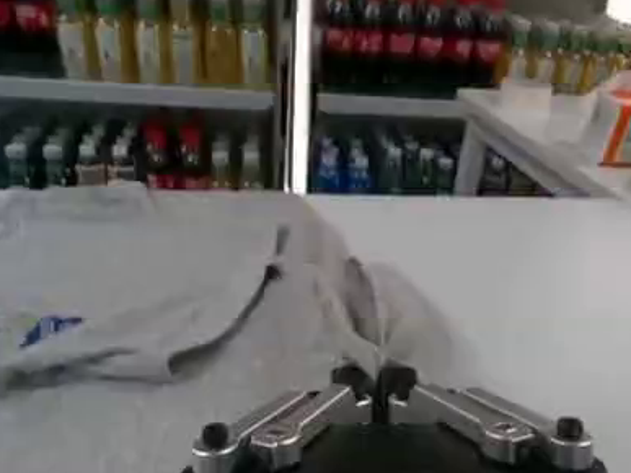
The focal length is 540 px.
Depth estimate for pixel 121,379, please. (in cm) About 29.2 cm.
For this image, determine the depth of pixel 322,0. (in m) About 1.142 m.
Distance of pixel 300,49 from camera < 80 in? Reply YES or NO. YES.
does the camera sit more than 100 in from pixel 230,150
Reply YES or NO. NO.
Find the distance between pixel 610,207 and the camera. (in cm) About 56.9 cm.
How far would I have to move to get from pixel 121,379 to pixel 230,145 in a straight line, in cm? About 113.3 cm.
